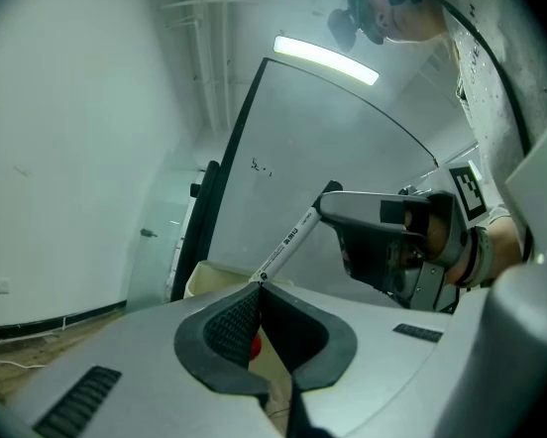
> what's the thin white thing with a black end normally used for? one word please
writing
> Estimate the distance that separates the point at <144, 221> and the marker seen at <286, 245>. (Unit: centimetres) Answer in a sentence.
It's about 209.6 cm.
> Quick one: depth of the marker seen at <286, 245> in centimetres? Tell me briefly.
Maybe 14.9 cm.
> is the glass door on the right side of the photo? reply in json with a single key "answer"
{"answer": "no"}
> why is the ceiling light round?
the ceiling light isn't round, it's a long strip.
